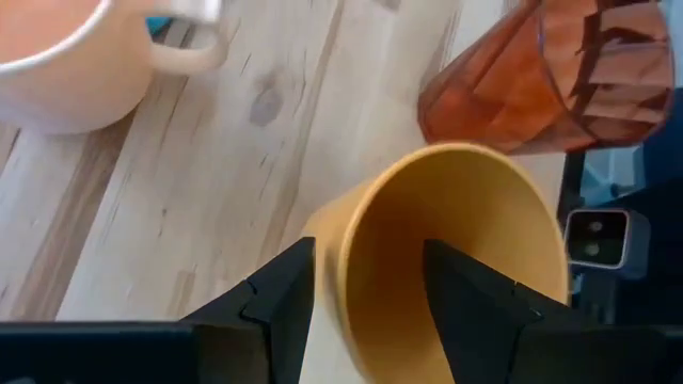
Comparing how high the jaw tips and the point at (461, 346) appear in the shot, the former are higher.
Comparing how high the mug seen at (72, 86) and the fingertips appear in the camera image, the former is higher.
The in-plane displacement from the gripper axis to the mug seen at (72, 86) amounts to 11 cm to the left and 5 cm up.
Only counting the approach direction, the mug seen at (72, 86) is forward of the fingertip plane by 3 cm.
